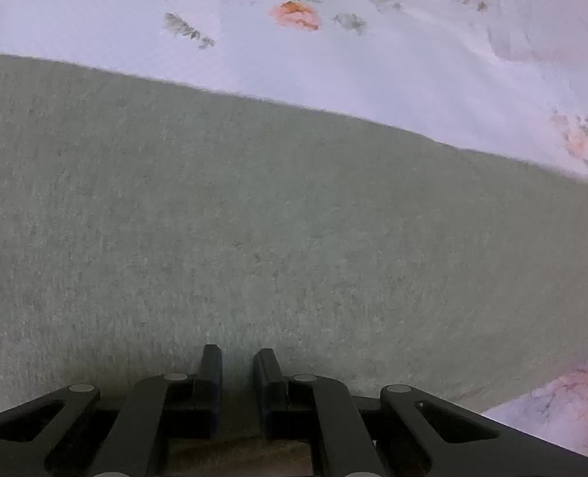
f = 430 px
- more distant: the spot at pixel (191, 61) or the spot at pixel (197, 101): spot at pixel (191, 61)
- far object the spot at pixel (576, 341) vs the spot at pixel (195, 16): spot at pixel (195, 16)
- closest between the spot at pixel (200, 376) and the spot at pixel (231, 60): spot at pixel (200, 376)
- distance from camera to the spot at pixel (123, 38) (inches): 11.1
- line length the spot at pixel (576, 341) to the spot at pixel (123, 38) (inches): 15.4
